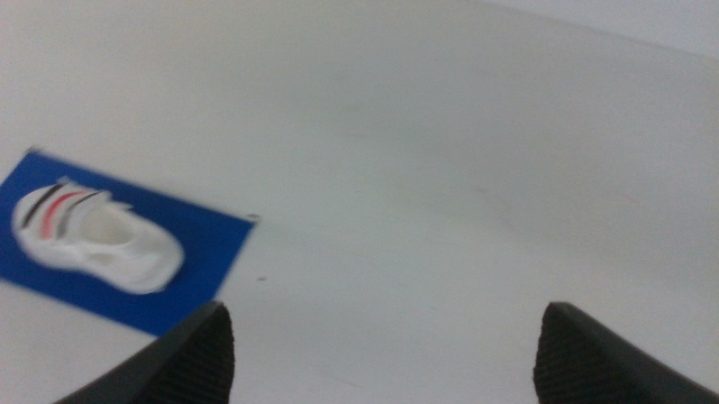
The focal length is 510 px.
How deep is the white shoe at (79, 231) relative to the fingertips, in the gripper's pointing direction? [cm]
20.0
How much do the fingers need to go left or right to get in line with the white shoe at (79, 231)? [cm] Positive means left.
18.7
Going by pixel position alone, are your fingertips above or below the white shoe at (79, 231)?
below
